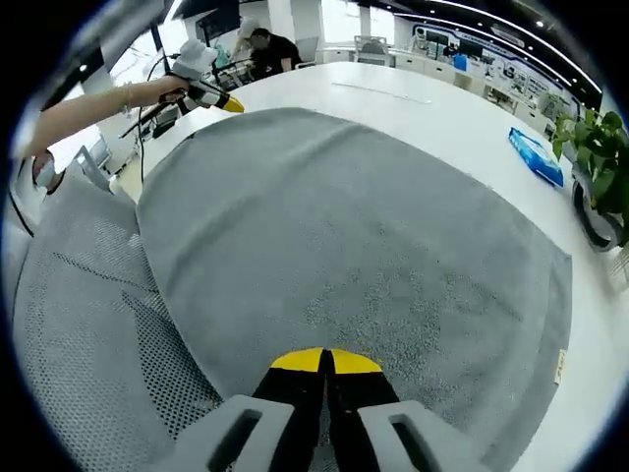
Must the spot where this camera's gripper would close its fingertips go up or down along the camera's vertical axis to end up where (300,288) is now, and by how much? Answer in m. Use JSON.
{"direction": "up", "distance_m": 0.027}

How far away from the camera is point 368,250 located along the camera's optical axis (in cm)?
16.3

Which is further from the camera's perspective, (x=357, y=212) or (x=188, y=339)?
(x=357, y=212)

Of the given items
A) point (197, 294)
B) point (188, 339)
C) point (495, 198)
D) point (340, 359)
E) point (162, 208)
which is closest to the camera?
point (340, 359)

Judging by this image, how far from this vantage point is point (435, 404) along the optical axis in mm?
94

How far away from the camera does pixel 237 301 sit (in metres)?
0.148

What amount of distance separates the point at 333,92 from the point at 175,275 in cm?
51.3

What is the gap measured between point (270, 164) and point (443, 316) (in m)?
0.246

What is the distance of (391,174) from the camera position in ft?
0.696

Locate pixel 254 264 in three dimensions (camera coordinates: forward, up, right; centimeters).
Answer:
(16.5, -1.2, -5.6)

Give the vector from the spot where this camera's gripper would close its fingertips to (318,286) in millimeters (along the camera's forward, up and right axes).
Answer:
(23, 29, -14)

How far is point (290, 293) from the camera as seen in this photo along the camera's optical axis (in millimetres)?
149

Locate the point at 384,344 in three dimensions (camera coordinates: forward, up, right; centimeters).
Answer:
(12.3, -6.3, 4.2)

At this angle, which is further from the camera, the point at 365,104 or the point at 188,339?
the point at 365,104

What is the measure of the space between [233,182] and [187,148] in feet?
0.755

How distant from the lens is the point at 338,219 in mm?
182

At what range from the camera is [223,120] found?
366 millimetres

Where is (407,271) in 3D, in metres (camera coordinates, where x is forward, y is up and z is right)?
(0.150, -0.017, 0.066)

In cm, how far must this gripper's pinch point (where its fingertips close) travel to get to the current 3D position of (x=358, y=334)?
1.3

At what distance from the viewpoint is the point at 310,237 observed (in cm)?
17.4

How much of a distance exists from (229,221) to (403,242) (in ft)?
0.543

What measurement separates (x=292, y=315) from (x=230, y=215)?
4.90 inches

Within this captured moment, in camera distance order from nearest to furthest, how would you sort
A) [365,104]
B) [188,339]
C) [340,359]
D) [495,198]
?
1. [340,359]
2. [188,339]
3. [495,198]
4. [365,104]

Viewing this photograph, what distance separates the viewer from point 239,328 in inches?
5.37

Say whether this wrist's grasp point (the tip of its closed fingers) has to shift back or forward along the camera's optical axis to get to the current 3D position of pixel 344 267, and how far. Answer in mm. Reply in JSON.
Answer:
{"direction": "forward", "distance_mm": 29}

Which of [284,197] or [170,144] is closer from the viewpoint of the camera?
[284,197]

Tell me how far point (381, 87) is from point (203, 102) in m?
0.474
